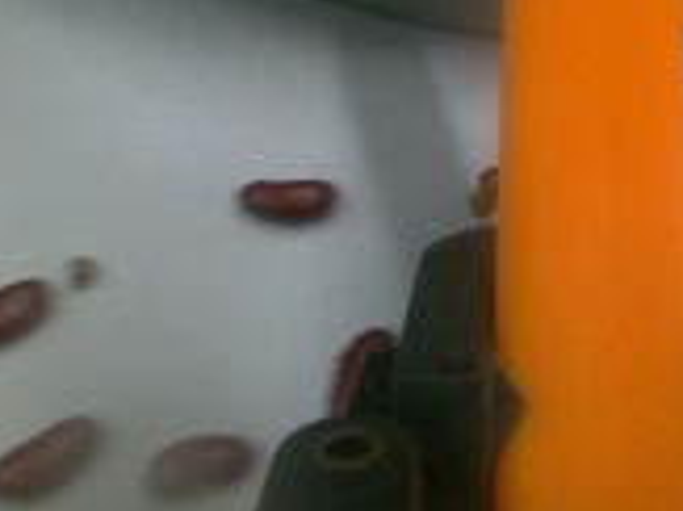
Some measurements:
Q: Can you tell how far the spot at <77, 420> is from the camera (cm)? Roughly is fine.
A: The spot at <77, 420> sits about 14 cm away.
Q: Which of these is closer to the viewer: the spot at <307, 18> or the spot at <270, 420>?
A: Pretty sure it's the spot at <270, 420>.
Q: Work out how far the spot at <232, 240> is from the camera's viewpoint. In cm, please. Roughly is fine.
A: About 16 cm.
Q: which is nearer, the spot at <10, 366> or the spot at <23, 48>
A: The spot at <10, 366> is closer.
